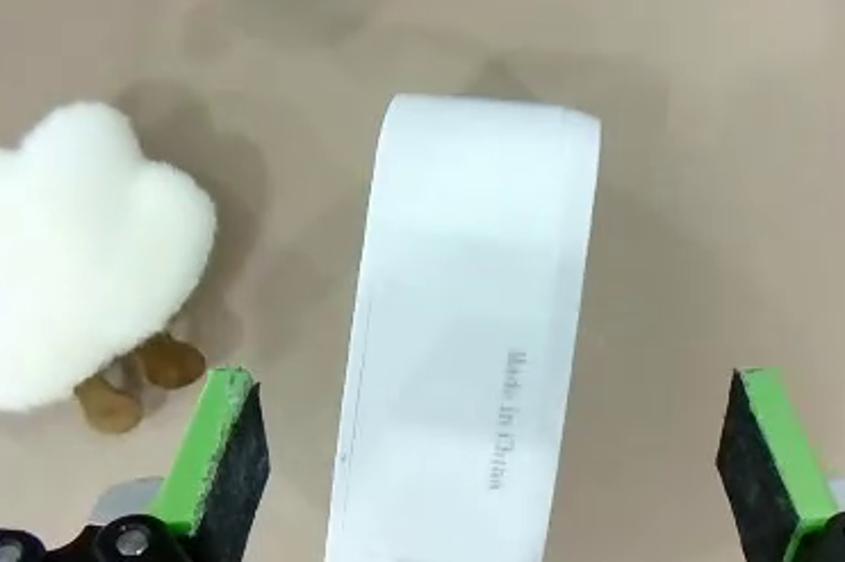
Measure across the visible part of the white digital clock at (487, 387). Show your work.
Actual size ≈ 4.6 cm
Edge pixels: (348, 369), (567, 398)
Size in the image = sqrt((567 - 348)^2 + (398 - 369)^2) = 221 px
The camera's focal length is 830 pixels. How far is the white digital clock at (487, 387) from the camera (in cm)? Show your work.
Depth = focal length * actual size / size in the image = 830 * 4.6 / 221 = 17.3 cm
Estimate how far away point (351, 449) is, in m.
0.166
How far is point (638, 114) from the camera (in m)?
0.239
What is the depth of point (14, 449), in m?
0.243
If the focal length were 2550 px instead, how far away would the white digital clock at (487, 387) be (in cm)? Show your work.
Depth = focal length * actual size / size in the image = 2550 * 4.6 / 221 = 53.1 cm
